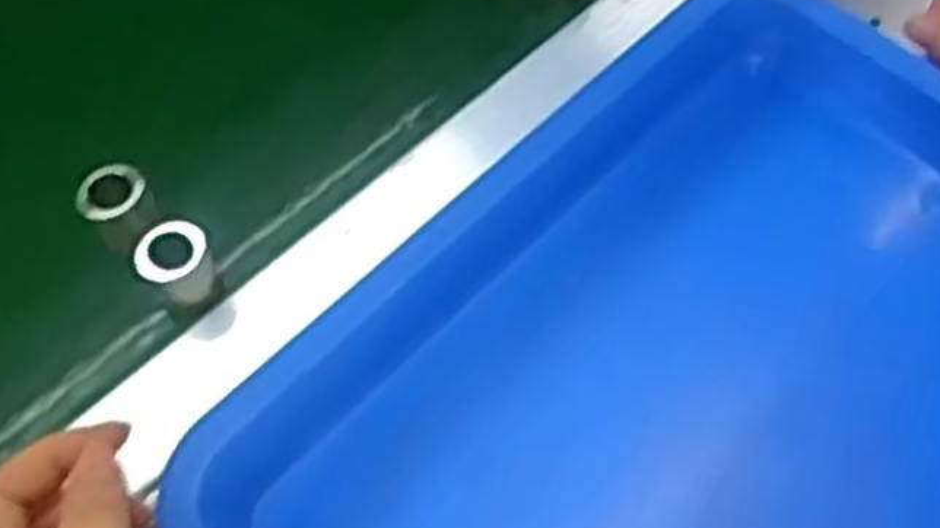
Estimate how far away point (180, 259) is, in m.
0.39
